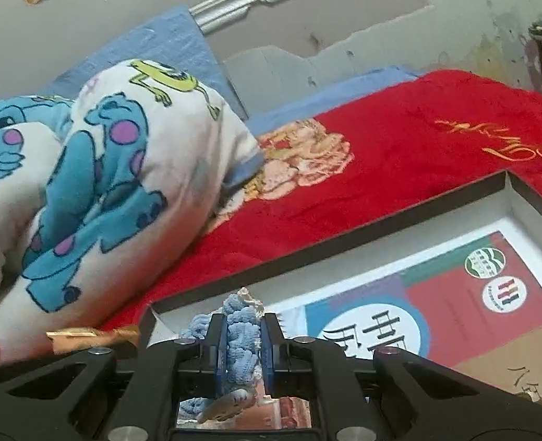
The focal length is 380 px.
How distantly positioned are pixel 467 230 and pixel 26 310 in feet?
1.524

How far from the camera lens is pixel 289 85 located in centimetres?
114.4

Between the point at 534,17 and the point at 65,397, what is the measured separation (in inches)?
66.91

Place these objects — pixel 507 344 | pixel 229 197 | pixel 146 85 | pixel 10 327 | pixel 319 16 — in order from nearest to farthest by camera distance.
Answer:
pixel 507 344 < pixel 10 327 < pixel 146 85 < pixel 229 197 < pixel 319 16

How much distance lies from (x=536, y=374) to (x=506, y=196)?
0.149 m

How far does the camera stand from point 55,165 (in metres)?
0.424

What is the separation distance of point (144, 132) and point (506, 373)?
0.415 meters

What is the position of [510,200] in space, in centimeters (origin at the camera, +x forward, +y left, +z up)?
(26.0, -18.6, 1.6)

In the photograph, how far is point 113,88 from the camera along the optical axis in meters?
0.467

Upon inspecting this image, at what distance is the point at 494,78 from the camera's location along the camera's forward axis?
1.181 meters

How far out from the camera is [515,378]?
0.164 metres

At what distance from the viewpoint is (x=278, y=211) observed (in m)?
0.459

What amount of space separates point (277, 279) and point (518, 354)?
19.0cm

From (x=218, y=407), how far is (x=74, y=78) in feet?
3.959

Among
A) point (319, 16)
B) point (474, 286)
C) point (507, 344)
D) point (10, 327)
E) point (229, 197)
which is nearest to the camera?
point (507, 344)

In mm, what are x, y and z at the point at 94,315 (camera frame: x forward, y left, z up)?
(406, 202, -110)

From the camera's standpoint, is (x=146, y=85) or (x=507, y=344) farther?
(x=146, y=85)

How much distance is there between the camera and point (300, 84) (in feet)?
3.760

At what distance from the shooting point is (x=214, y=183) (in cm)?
51.8

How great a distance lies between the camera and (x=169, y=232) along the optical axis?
17.14 inches

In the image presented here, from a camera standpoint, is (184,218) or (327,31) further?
(327,31)

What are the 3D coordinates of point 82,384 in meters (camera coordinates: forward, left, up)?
(0.068, 0.038, -0.034)

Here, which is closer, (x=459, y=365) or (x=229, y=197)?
(x=459, y=365)
